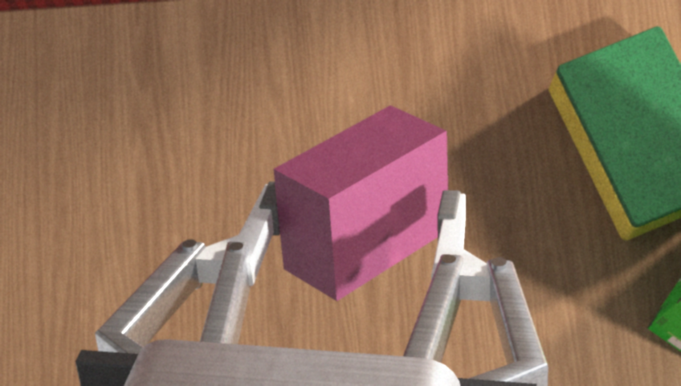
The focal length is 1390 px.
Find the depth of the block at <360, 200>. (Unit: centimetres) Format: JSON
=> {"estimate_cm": 43.8}
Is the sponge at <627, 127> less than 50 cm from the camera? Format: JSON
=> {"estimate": false}
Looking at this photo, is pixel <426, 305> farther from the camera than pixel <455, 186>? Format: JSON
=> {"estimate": false}
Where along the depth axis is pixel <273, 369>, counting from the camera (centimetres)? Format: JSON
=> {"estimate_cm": 35.5}
